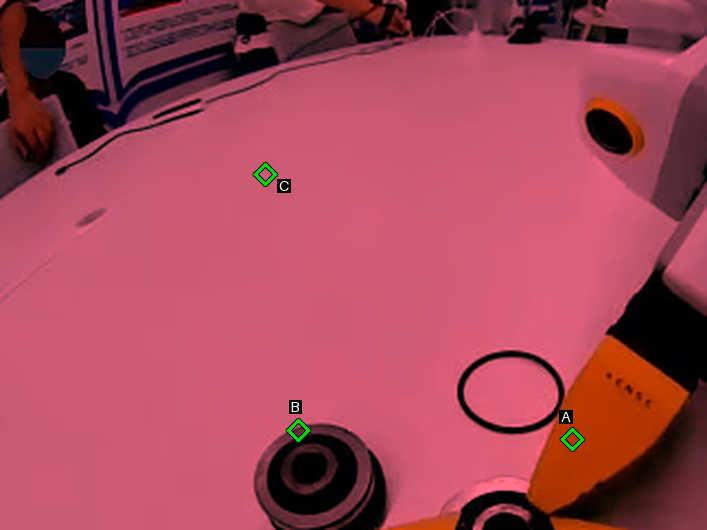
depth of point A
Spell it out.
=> four inches
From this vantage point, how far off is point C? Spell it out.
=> eighteen inches
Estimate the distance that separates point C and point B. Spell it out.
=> thirteen inches
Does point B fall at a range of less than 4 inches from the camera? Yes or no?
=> no
